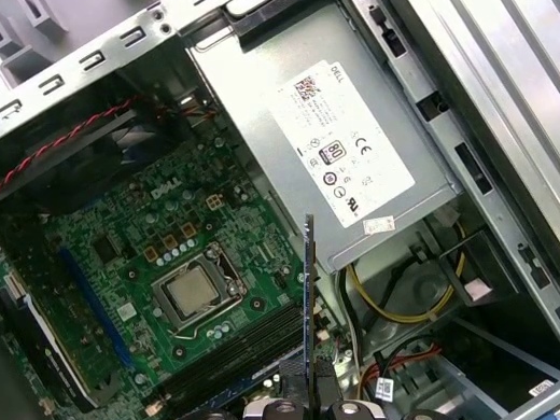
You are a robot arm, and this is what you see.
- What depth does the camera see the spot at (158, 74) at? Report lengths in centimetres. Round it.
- That's 23 cm.
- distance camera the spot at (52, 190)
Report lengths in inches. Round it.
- Its depth is about 10 in.
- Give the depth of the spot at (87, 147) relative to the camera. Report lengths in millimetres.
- Approximately 232 mm.
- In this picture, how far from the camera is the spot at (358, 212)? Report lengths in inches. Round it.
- I'd say 8 in.
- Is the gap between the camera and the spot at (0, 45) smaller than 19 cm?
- No
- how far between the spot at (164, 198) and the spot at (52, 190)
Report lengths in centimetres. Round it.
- 11 cm or so.
